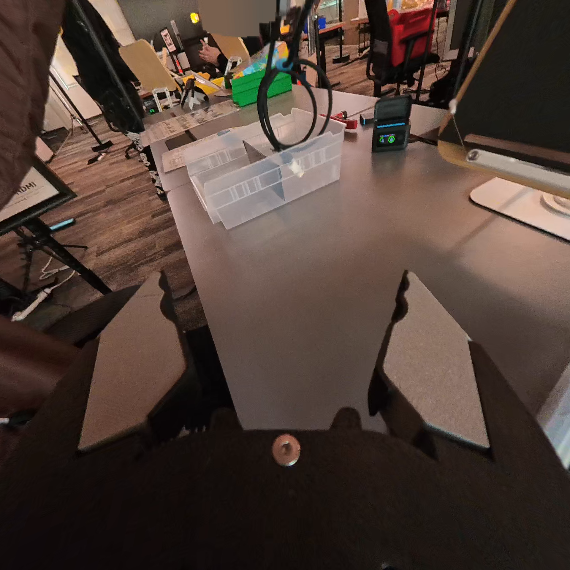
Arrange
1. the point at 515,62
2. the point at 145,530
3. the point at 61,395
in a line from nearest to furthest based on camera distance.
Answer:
the point at 145,530 → the point at 61,395 → the point at 515,62

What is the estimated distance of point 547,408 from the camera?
0.665 feet

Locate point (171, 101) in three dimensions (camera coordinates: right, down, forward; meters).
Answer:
(-0.697, -1.131, 1.471)

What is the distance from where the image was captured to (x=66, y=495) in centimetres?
4.6

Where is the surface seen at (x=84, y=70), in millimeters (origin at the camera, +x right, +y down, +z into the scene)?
(-1369, -1460, 1630)

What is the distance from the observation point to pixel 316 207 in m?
0.465

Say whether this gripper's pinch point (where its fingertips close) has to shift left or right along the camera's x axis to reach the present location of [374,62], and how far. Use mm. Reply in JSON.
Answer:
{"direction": "right", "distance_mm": 859}

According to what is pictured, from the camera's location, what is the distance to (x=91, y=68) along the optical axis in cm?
161.6

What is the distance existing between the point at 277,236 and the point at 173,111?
57.25 inches

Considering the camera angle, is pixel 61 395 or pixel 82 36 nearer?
pixel 61 395

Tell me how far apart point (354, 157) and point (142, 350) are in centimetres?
62.6

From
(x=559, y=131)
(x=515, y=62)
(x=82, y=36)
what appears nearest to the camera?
(x=559, y=131)

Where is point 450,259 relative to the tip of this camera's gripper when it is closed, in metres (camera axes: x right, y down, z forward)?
(0.223, -0.020, 0.169)

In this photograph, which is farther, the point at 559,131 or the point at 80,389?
the point at 559,131

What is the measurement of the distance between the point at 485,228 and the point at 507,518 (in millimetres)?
409

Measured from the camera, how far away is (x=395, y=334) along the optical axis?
0.084 meters

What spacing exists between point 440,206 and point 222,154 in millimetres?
471

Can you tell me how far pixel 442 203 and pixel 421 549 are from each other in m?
0.469

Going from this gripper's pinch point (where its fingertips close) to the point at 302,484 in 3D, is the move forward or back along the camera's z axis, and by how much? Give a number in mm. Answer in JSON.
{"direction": "back", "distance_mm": 108}

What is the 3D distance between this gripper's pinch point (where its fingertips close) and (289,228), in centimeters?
30.0

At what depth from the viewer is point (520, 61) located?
0.268m

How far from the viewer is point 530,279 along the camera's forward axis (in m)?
0.280

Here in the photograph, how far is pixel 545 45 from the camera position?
252 millimetres

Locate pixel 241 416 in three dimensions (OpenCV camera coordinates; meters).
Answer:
(-0.045, 0.136, 0.247)

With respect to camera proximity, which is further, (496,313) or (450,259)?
(450,259)

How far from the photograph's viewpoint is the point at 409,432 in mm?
62

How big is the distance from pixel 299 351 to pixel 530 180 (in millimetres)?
321
